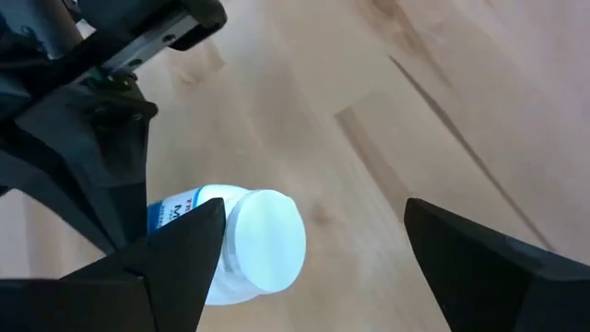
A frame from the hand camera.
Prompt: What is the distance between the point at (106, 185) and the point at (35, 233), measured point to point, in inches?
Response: Close to 6.4 in.

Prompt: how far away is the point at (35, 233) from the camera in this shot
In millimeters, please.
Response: Depth: 246 mm.

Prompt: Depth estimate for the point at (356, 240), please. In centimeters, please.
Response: 15.2 cm.

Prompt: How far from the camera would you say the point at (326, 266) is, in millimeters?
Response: 154 mm or so.

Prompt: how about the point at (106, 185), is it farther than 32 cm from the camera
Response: No.

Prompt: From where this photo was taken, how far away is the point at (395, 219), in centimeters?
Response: It's about 14.7 cm away.

